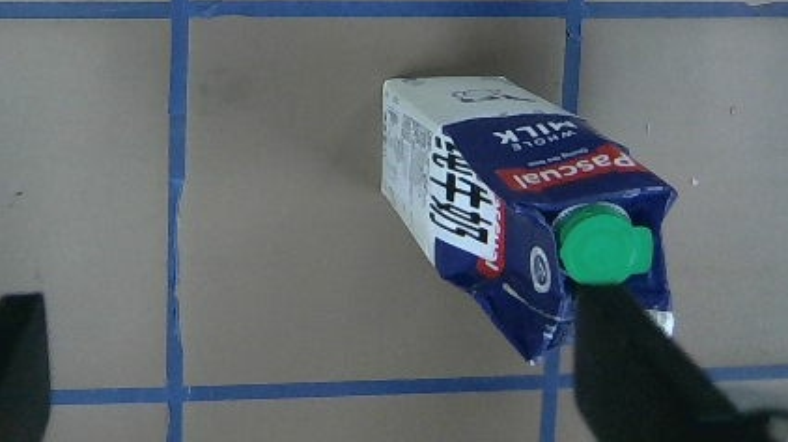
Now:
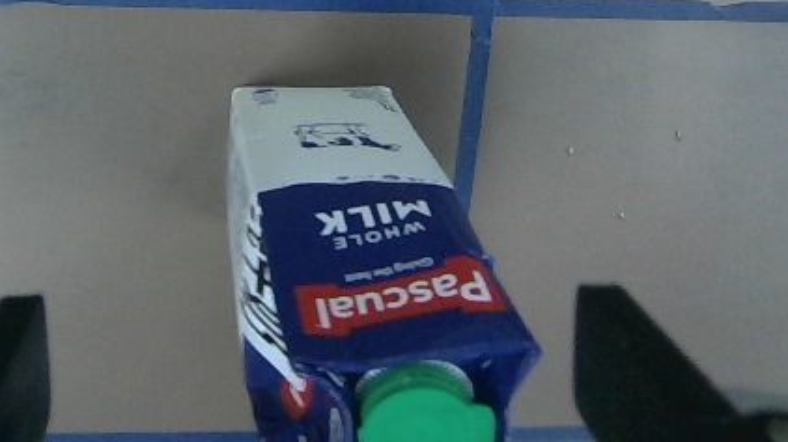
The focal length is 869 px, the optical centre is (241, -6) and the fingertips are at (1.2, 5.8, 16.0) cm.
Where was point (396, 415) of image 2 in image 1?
[586, 235]
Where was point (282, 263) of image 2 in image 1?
[478, 160]
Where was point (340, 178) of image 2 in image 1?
[502, 114]
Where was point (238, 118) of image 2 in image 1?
[397, 97]
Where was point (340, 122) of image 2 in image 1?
[484, 89]
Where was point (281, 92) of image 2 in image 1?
[424, 79]
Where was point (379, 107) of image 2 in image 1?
[506, 83]
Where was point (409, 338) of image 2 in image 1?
[585, 189]
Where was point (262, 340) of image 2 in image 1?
[454, 235]
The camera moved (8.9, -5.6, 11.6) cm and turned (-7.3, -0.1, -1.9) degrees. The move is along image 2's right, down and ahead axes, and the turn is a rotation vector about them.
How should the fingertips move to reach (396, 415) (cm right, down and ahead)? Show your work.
Match in image 1: (586, 235)
Lens distortion: small
With the camera's turn undone = (586, 235) rotated by (7.3, 0.1, 1.9) degrees = (572, 130)
Parallax in y = 130 - 415 = -285 px
Pixels from centre = 130 - (-6) = 136 px
Depth = (focal length × move down - pixels from centre × move ahead) / parallax = (869 × (-5.6) - 136 × 11.6) / (-285) = (-4866.4 - 1577.6) / (-285) = -6444 / (-285) = 22.6 cm
Right of the camera = (x - centre x) × depth / focal length = (396 - 241) × 22.6 / 869 = 4.0 cm
Down from the camera = (y - centre y) × depth / focal length = (415 - (-6)) × 22.6 / 869 = 10.9 cm
From the fingertips = (right, down, depth) - fingertips = (4.0, 10.9, 22.6) - (1.2, 5.8, 16.0) = (2.8, 5.1, 6.6) cm
Between the fingers? no
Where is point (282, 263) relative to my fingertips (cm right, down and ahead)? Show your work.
Match in image 1: (478, 160)
Lens distortion: small
With the camera's turn undone = (478, 160) rotated by (7.3, 0.1, 1.9) degrees = (472, 55)
Parallax in y = 55 - 263 = -208 px
Pixels from centre = 55 - (-6) = 61 px
Depth = (focal length × move down - pixels from centre × move ahead) / parallax = (869 × (-5.6) - 61 × 11.6) / (-208) = (-4866.4 - 707.6) / (-208) = -5574 / (-208) = 26.8 cm
Right of the camera = (x - centre x) × depth / focal length = (282 - 241) × 26.8 / 869 = 1.3 cm
Down from the camera = (y - centre y) × depth / focal length = (263 - (-6)) × 26.8 / 869 = 8.3 cm
From the fingertips = (right, down, depth) - fingertips = (1.3, 8.3, 26.8) - (1.2, 5.8, 16.0) = (0.1, 2.5, 10.8) cm
Between the fingers? no
